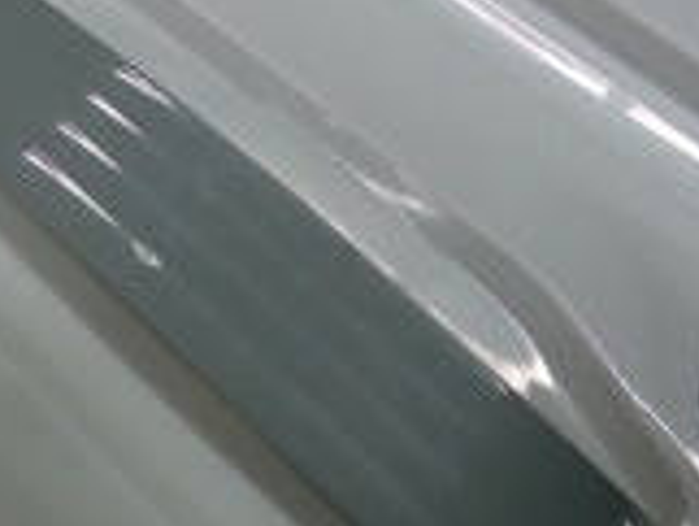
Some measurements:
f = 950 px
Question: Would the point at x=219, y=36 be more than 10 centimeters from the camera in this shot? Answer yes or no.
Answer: Yes

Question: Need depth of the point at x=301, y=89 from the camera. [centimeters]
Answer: Roughly 24.8 centimeters.

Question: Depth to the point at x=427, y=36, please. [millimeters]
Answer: Close to 259 millimeters.

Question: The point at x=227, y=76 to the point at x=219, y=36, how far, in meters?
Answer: It comes to 0.013 meters.

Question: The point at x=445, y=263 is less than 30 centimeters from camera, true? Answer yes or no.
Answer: Yes

